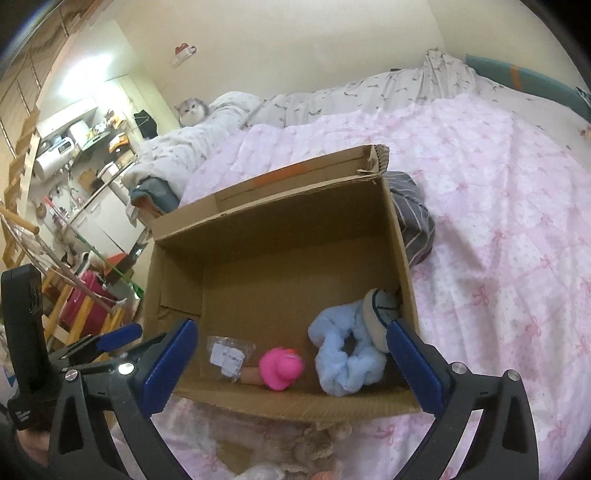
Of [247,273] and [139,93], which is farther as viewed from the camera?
[139,93]

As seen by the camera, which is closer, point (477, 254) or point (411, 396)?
point (411, 396)

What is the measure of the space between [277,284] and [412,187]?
0.254 metres

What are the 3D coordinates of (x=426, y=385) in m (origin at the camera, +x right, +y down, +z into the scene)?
(0.049, 0.047, 0.063)

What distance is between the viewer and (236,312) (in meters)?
0.298

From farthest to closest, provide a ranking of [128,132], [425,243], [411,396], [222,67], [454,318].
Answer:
[128,132], [222,67], [425,243], [454,318], [411,396]

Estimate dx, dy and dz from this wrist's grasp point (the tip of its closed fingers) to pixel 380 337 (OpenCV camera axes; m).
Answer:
(0.075, 0.035, 0.051)

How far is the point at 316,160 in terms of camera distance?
0.350m

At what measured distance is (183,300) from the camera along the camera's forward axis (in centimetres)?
29.3

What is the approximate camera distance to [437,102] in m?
0.572

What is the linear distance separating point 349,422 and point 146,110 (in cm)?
388.3

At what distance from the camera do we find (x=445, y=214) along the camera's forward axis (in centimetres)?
27.8

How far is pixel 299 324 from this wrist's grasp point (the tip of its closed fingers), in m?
0.136

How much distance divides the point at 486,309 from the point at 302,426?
23.4 cm

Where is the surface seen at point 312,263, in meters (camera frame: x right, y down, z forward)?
(0.023, 0.009, 0.281)

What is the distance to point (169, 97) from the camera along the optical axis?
1.252m

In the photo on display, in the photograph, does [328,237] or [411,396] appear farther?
[328,237]

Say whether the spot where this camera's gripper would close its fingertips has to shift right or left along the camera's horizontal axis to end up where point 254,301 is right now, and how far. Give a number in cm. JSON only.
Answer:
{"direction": "left", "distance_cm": 5.3}

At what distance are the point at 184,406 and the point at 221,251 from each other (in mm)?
234

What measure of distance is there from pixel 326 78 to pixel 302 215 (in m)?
1.499

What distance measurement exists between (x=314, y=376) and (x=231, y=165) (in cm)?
61.5

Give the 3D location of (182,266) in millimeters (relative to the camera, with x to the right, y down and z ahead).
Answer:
(-162, 15, 303)

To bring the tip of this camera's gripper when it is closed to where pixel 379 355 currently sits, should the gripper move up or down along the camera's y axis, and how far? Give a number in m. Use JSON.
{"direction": "down", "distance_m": 0.050}

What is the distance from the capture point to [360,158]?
12.82 inches

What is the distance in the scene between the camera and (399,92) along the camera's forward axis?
757 mm

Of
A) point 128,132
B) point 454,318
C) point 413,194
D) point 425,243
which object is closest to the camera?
point 454,318

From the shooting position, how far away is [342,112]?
736 mm
